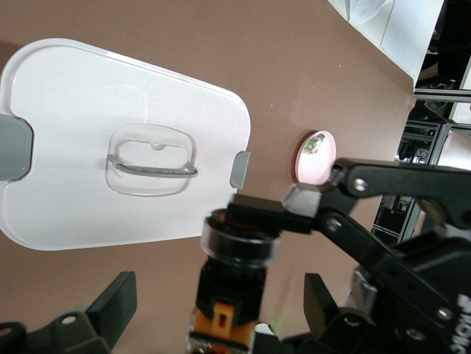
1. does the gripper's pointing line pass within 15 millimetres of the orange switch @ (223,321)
No
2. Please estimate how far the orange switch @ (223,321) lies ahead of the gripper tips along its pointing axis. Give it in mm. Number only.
20
